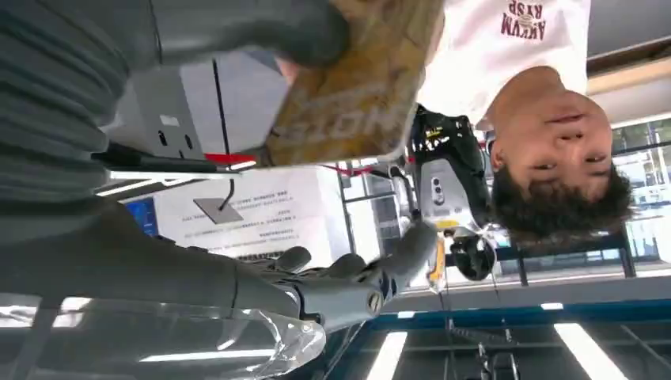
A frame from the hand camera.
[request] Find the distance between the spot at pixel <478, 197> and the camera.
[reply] 5.2 feet
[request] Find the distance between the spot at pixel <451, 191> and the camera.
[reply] 5.4 feet
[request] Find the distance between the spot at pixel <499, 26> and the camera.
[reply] 1.9 feet
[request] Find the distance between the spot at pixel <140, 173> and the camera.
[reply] 2.9 feet
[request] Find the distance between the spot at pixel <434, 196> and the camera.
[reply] 5.6 feet
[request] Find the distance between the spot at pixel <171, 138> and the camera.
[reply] 3.4 feet
